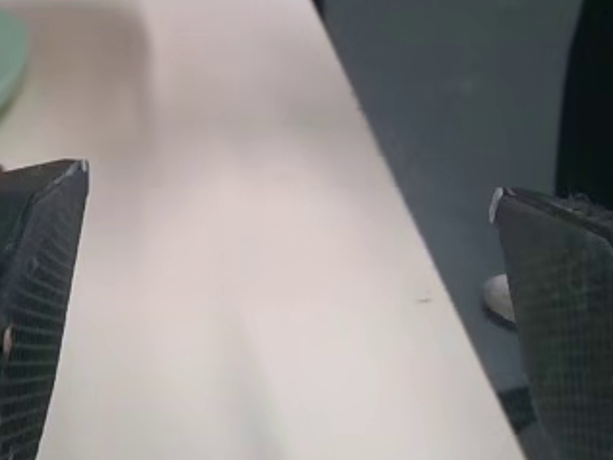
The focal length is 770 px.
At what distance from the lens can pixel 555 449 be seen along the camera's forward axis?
0.302 ft

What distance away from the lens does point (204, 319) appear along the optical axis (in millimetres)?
305

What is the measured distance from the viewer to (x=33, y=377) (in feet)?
0.247

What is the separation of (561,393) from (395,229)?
24.9 cm

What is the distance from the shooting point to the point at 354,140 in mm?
381

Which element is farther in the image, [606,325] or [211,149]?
[211,149]

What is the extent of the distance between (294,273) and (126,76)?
0.189 meters

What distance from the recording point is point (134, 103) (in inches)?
16.44

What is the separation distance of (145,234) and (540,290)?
0.875 ft

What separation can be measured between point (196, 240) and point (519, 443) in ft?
0.505

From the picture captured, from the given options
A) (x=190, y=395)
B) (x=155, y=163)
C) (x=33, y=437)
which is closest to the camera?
(x=33, y=437)

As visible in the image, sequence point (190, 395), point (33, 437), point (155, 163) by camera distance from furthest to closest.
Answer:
point (155, 163) → point (190, 395) → point (33, 437)

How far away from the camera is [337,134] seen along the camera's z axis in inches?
15.20

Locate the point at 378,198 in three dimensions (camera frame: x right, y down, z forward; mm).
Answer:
(32, -15, 351)

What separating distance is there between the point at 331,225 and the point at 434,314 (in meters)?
0.063

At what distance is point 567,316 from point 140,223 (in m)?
0.281

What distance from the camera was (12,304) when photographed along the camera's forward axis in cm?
6.9

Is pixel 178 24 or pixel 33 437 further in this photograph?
pixel 178 24

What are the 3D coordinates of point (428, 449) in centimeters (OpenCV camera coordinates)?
(3.9, 7.2, 26.2)

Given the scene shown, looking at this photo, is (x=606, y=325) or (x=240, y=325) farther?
(x=240, y=325)

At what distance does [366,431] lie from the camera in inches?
10.52

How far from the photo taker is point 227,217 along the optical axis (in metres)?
0.347

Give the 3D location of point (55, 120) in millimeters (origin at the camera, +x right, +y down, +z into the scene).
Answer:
(-140, -61, 412)
